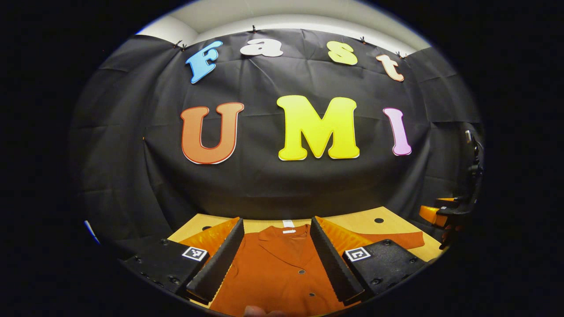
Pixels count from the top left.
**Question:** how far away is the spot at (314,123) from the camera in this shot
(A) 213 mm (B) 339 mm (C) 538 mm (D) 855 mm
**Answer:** C

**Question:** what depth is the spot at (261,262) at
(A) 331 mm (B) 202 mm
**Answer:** A

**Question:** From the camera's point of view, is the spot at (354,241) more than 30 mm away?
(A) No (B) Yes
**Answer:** B

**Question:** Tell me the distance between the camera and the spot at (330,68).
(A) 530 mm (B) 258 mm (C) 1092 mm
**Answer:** A

